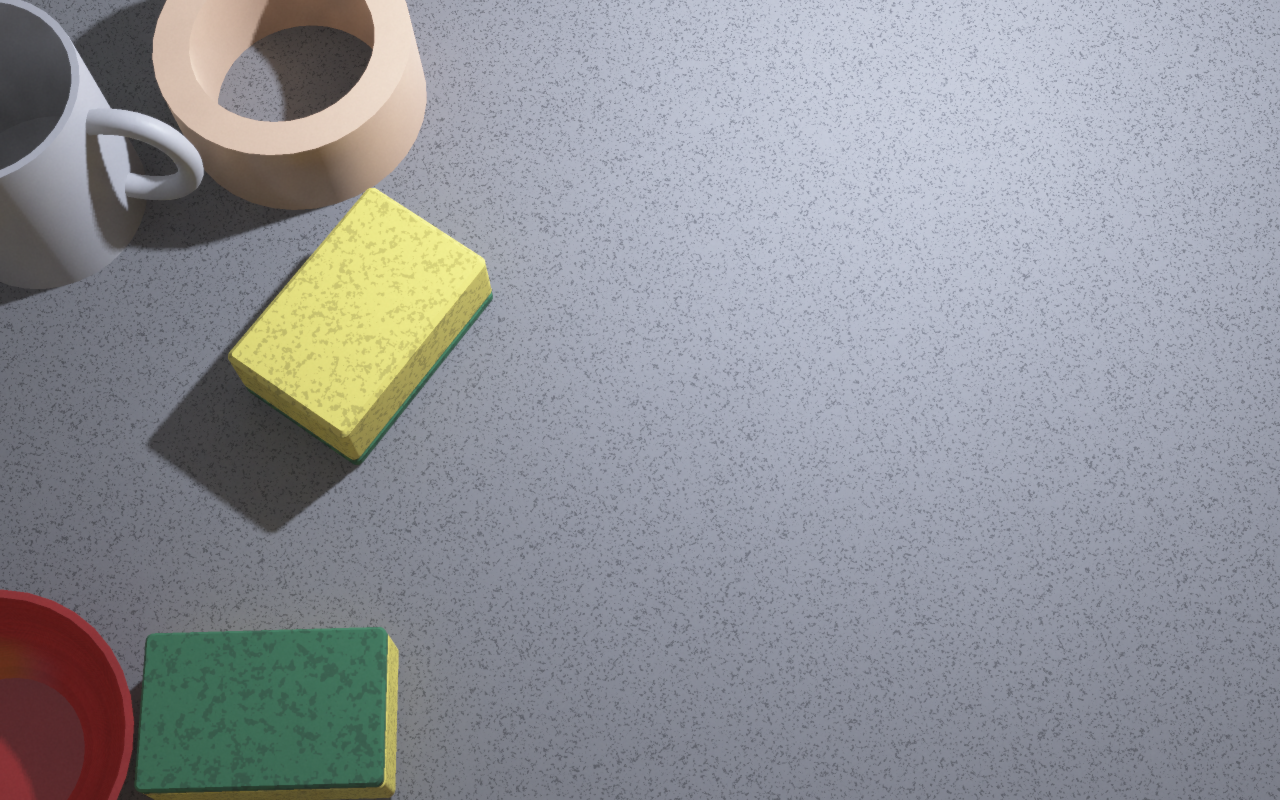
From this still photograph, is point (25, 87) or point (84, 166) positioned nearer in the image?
point (84, 166)

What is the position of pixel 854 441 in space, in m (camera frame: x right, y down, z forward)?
(0.086, 0.017, 0.702)

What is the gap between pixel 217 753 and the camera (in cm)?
62.9

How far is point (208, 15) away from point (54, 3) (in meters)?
0.10

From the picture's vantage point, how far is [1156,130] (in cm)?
75.0

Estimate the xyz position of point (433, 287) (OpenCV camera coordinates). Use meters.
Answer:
(-0.081, -0.044, 0.690)

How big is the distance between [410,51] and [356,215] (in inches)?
2.87

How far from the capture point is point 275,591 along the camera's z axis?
2.246ft

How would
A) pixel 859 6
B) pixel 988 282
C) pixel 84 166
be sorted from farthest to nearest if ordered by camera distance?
pixel 859 6 > pixel 988 282 > pixel 84 166

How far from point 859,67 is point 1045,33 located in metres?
0.08

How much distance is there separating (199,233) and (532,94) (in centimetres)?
15.4

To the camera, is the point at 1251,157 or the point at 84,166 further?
the point at 1251,157

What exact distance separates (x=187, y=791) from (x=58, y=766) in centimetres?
6.4

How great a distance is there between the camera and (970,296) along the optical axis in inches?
28.50

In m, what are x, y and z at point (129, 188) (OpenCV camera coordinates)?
(-0.209, -0.087, 0.719)

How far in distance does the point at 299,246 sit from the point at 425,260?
7.3cm

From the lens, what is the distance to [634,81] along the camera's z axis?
763mm

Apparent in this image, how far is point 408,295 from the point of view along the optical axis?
0.69 m

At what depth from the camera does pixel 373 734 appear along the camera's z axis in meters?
0.63

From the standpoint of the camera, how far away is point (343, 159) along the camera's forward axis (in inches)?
28.15

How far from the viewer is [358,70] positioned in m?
0.77

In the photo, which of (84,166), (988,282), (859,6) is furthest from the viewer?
(859,6)
